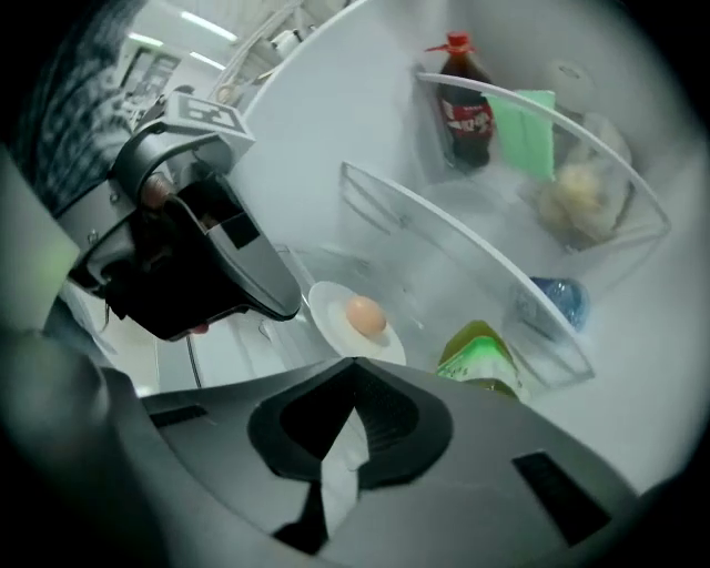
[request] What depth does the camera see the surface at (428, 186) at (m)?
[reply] 0.395 m.
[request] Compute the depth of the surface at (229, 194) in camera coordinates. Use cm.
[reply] 7.3 cm.
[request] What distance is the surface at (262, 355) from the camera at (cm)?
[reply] 24.8 cm.
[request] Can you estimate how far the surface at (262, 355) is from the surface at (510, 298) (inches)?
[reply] 20.2 in.
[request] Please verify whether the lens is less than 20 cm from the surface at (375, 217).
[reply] No.
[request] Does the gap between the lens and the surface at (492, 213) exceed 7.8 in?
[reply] Yes.
